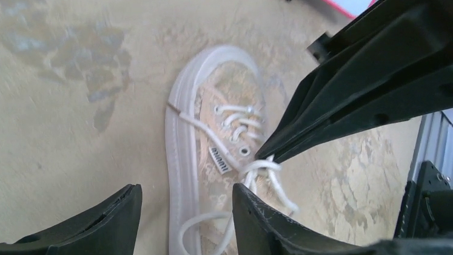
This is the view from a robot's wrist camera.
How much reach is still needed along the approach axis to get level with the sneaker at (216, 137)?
~6.3 centimetres

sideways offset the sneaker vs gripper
right 2.1 centimetres

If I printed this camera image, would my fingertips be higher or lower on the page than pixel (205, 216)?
higher

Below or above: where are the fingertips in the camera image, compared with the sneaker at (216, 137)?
below

